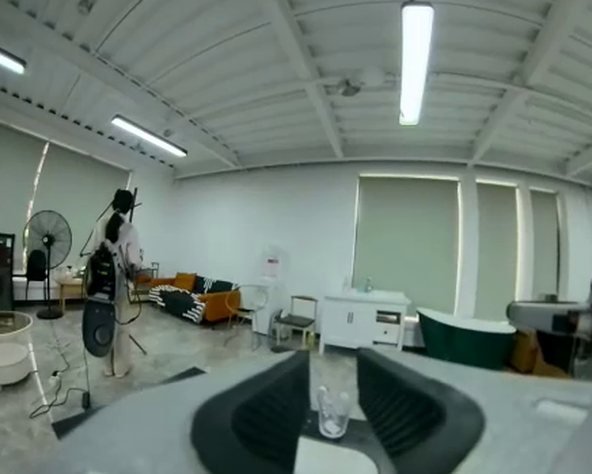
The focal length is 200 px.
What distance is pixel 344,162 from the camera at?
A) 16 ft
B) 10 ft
B

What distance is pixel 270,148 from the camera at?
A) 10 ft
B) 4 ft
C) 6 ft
A

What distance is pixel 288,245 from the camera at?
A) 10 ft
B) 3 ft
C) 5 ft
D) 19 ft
A

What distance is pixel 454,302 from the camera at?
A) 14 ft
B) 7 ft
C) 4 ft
B

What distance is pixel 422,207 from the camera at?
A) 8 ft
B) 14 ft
A

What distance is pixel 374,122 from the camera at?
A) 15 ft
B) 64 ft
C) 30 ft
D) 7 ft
D

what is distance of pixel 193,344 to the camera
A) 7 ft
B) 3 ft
A

